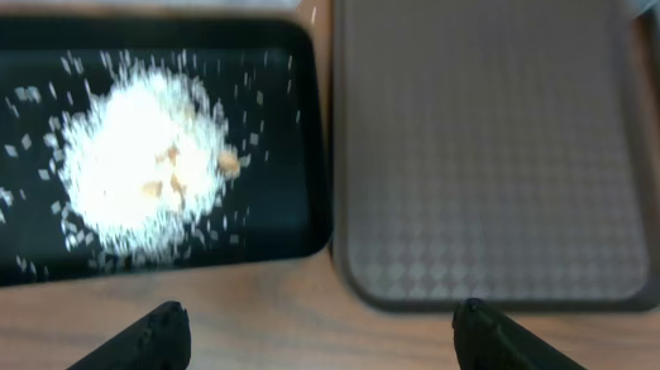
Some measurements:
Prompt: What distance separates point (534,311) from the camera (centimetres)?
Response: 33.4 centimetres.

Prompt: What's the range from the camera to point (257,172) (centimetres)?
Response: 31.7 centimetres.

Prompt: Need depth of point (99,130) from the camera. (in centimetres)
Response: 29.9 centimetres.

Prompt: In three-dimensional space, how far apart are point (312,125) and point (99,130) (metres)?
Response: 0.159 metres.

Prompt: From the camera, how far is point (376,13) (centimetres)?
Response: 37.3 centimetres.

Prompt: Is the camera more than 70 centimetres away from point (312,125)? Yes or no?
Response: No.

